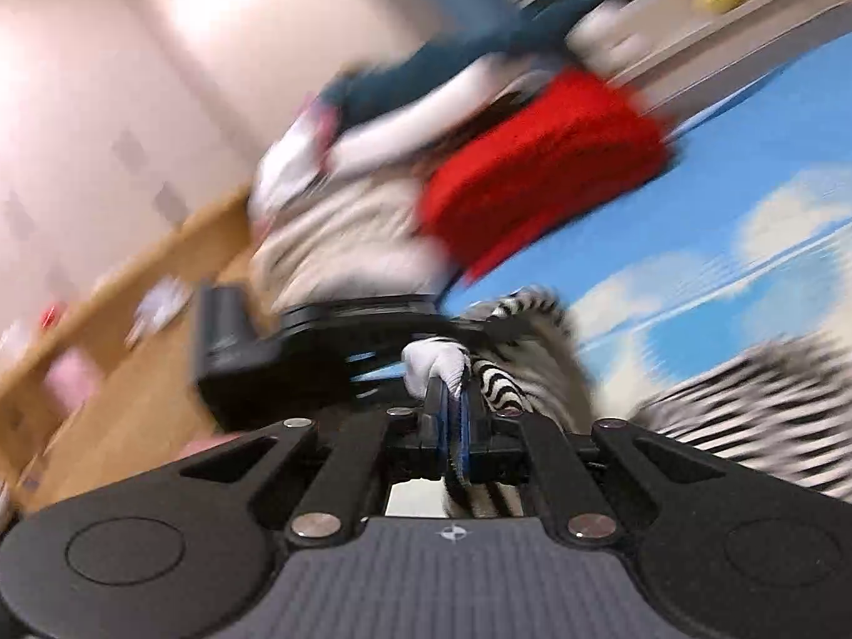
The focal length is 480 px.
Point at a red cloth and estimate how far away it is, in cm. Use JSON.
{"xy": [579, 147], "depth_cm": 87.2}
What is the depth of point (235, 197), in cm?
152.9
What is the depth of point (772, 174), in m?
0.590
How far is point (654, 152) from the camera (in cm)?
85.6
